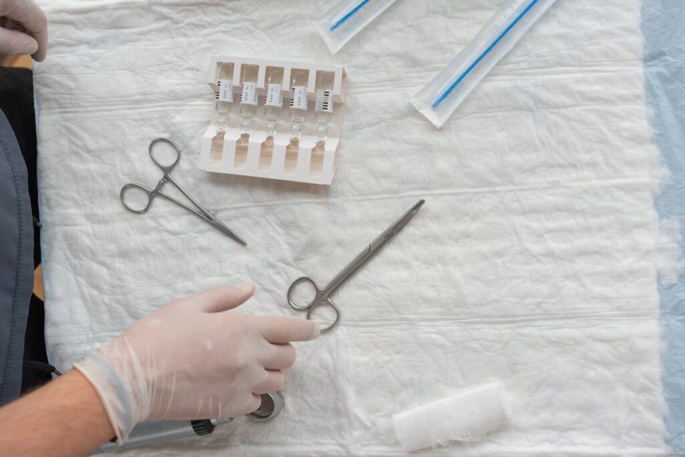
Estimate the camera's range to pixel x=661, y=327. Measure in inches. Looks like 32.3 inches.
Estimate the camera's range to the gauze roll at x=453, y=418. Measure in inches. Looks like 32.2 inches.
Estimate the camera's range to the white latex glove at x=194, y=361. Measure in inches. Looks like 29.8 inches.
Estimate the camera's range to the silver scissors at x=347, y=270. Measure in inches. Looks like 33.2 inches.
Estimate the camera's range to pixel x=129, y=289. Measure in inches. Looks like 34.5 inches.
